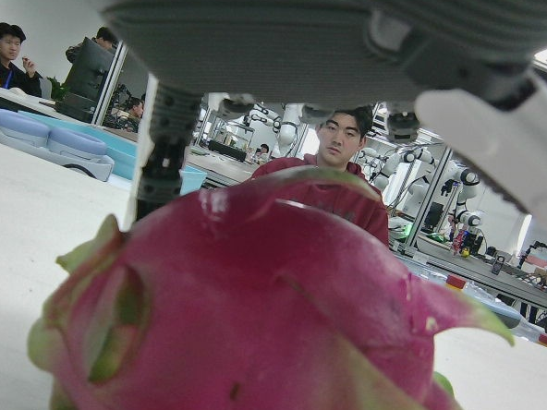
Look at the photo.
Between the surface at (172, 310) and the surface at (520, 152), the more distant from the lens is the surface at (172, 310).
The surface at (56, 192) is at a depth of 17.1 inches.
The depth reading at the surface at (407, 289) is 4.5 inches.
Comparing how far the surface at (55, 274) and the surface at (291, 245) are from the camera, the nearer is the surface at (291, 245).
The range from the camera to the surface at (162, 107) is 4.5 inches.
